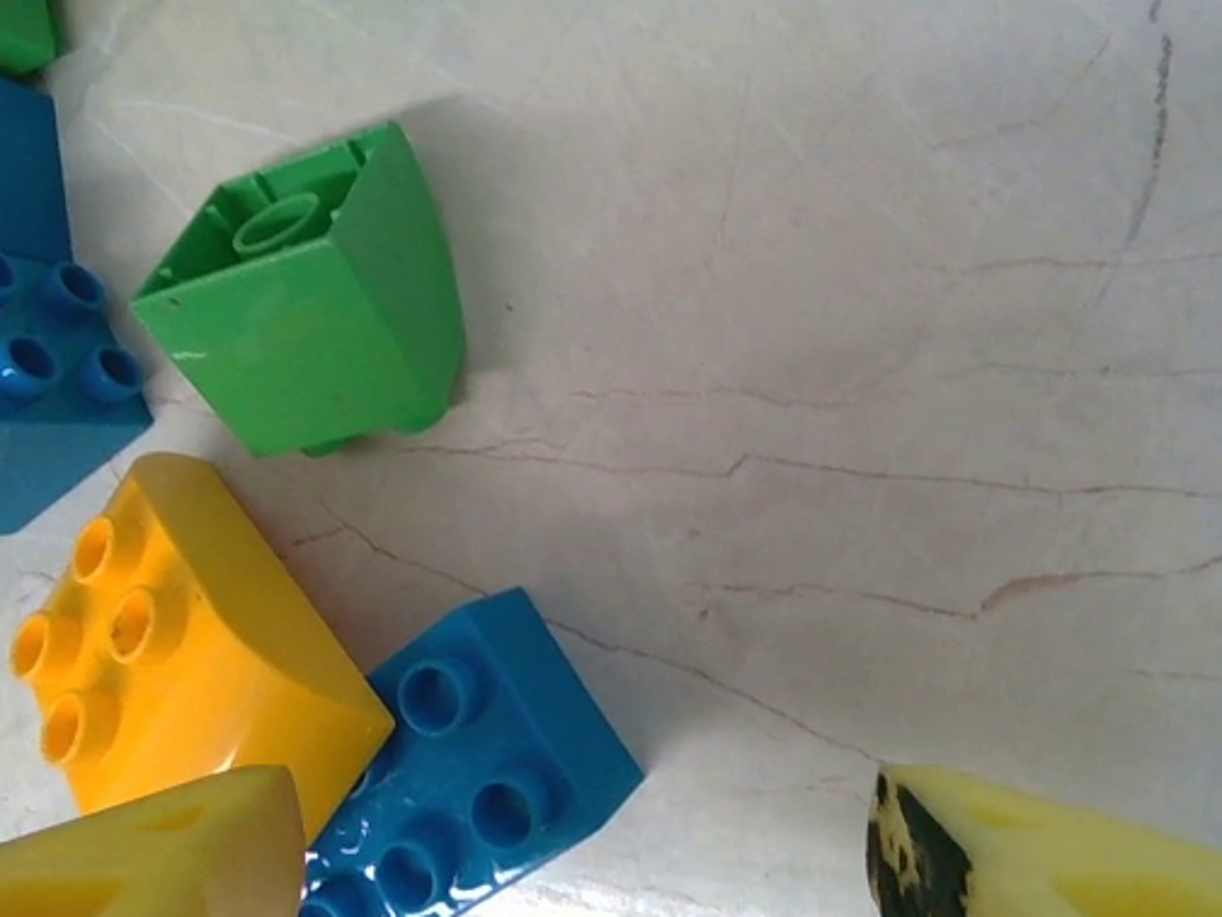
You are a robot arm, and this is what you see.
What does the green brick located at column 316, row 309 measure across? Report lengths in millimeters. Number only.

40

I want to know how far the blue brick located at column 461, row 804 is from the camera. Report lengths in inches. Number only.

4.6

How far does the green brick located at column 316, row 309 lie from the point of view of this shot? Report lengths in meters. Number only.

0.117

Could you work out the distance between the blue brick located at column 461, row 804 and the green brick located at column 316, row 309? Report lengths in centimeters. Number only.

6.4

